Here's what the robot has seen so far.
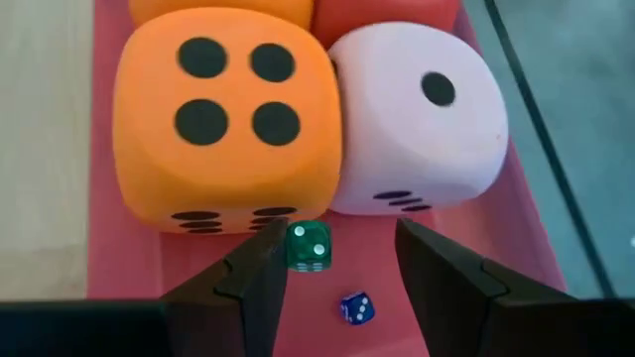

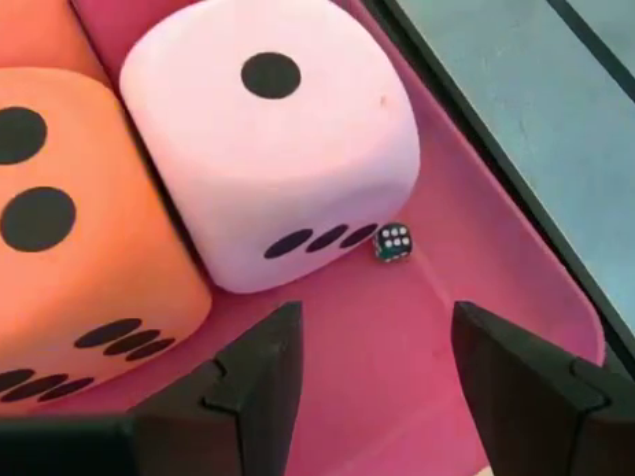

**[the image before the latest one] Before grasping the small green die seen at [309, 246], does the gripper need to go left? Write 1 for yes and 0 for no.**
1

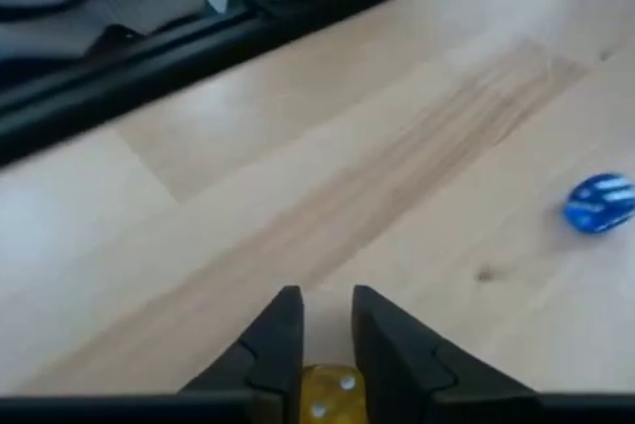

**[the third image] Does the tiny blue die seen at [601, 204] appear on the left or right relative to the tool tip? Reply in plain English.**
The lateral correction needed for the tiny blue die seen at [601, 204] is to the right.

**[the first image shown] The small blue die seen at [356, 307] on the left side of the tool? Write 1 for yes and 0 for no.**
0

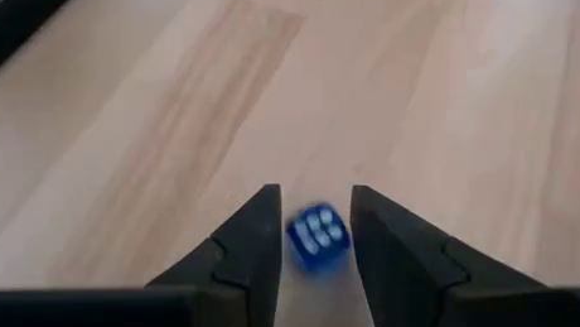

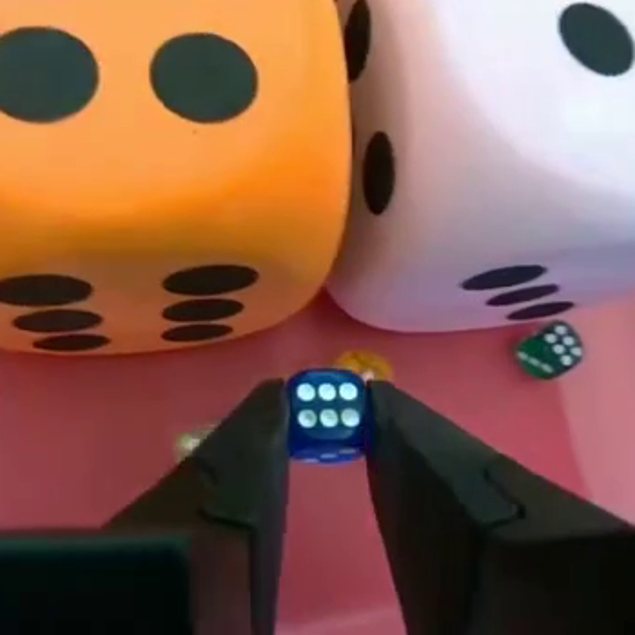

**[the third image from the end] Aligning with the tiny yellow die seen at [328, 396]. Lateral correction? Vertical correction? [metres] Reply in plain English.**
Lining up the fingers on the tiny yellow die seen at [328, 396] means moving them 0.002 meters to the left and 0.010 meters down.

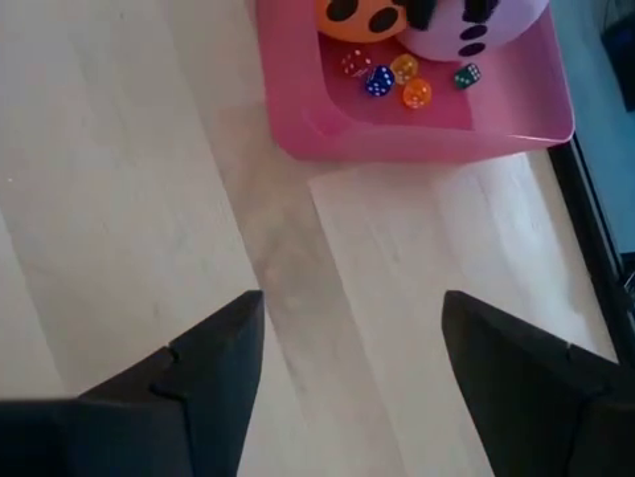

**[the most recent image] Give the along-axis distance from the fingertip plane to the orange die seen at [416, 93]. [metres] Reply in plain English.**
The axial distance from the jaws to the orange die seen at [416, 93] is 0.209 meters.

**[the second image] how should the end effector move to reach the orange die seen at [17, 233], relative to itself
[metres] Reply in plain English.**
Getting the fingertips onto the orange die seen at [17, 233] requires moving 0.093 meters to the left, 0.019 meters up and 0.009 meters forward.

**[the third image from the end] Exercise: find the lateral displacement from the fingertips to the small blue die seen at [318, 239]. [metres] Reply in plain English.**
The left/right gap between the gripper fingers and the small blue die seen at [318, 239] measures 0.002 meters to the left.

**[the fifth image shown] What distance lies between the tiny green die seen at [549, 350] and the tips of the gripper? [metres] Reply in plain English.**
Distance from the fingertips to the tiny green die seen at [549, 350]: 0.097 meters.

